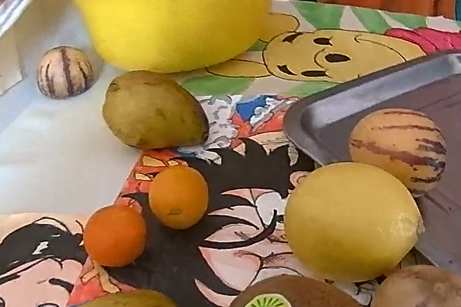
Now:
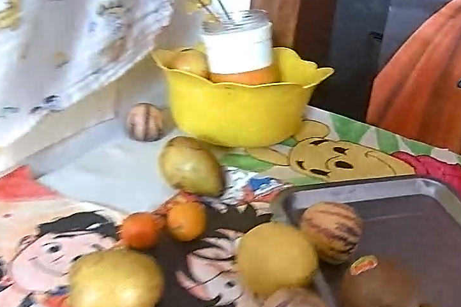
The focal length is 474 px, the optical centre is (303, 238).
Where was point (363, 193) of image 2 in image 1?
[390, 87]
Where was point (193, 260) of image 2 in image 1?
[211, 255]
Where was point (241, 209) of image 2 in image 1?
[240, 150]
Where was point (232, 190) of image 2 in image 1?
[217, 127]
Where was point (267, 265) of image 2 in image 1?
[356, 241]
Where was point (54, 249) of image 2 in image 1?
out of view
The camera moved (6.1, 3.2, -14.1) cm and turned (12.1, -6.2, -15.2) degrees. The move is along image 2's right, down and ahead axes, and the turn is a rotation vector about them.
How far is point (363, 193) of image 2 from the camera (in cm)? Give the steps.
Match in image 1: (390, 87)
Lens distortion: too large to triangulate
Depth: about 48.8 cm
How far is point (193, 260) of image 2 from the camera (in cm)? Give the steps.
Match in image 1: (211, 255)
Lens distortion: small
With the camera's turn undone = (211, 255) rotated by (-12.1, 6.2, 15.2) degrees = (247, 337)
Shift in y = 337 - 260 = 77 px
Pixels from centre = 337 - 238 = 99 px
Depth = (focal length * move down - pixels from centre * move ahead) / shift = (474 * 3.2 - 99 * (-14.1)) / 77 = (1516.8 - (-1395.9)) / 77 = 2912.7 / 77 = 37.8 cm
